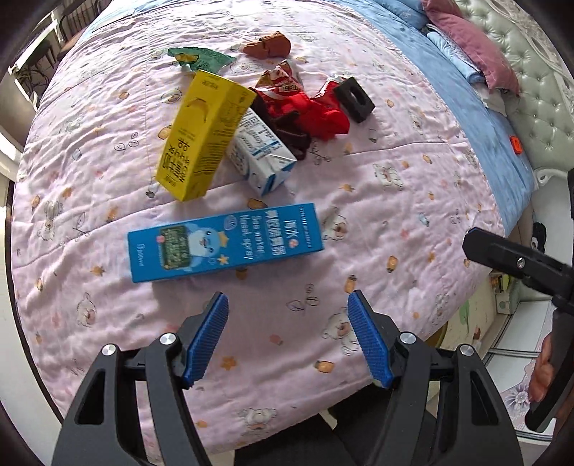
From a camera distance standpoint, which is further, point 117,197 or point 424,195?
point 424,195

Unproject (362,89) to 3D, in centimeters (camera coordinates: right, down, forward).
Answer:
(12.3, -24.9, 28.9)

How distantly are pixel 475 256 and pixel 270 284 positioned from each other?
0.188 meters

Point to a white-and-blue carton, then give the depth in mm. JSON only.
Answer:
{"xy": [262, 154], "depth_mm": 196}

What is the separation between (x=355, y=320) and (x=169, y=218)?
20.4cm

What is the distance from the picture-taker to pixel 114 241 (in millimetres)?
189

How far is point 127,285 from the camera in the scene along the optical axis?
0.609ft

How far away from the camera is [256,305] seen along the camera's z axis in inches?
8.67

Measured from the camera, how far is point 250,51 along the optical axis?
10.89 inches

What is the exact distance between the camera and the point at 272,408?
0.659ft

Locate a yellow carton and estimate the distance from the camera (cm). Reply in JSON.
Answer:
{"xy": [201, 136], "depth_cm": 16.1}

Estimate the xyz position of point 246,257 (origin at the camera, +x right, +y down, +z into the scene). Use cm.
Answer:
(-3.4, 1.4, 18.1)

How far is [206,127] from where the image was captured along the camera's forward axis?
0.515ft

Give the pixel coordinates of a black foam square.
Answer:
(355, 99)

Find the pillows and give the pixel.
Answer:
(474,43)

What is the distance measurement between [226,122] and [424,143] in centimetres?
36.2

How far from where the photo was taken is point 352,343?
236 millimetres

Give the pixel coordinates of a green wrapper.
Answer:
[201, 57]

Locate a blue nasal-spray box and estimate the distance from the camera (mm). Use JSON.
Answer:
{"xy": [226, 242], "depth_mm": 179}

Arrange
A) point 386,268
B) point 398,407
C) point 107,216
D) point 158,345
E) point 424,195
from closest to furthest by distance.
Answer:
point 398,407 → point 158,345 → point 107,216 → point 386,268 → point 424,195

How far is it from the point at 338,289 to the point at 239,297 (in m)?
0.111

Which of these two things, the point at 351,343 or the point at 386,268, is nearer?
the point at 351,343

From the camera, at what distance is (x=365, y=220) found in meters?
0.268
